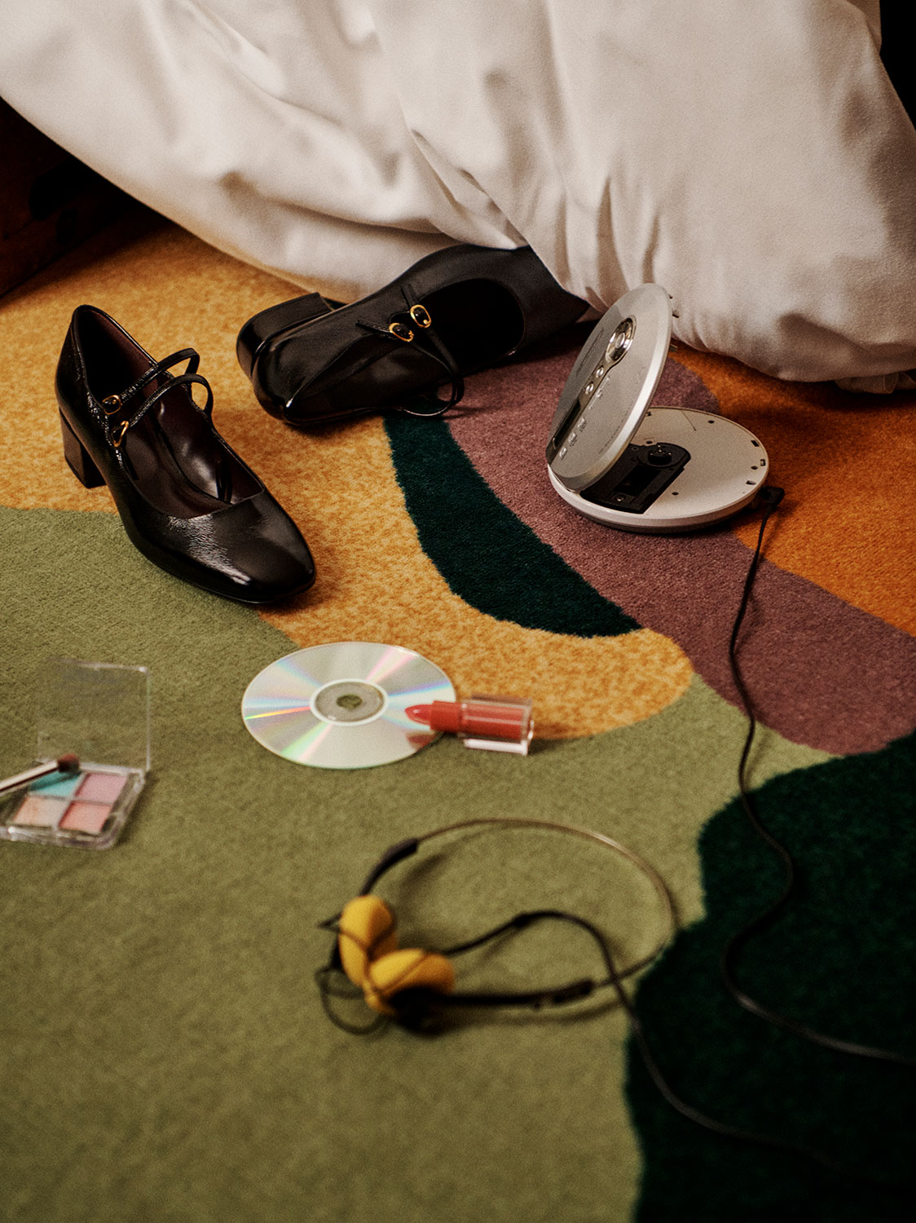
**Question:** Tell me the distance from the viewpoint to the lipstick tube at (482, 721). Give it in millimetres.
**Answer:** I'd say 876 millimetres.

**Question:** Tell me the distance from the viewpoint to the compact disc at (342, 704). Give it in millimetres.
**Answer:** I'd say 904 millimetres.

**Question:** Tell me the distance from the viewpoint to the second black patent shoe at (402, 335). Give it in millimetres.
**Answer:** I'd say 1149 millimetres.

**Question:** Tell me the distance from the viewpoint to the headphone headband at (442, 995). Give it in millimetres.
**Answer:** I'd say 759 millimetres.

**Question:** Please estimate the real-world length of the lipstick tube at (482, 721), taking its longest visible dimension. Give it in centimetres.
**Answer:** 7.1 centimetres, roughly.

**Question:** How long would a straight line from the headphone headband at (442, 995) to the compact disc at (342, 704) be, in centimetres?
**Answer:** The distance is about 20.3 centimetres.

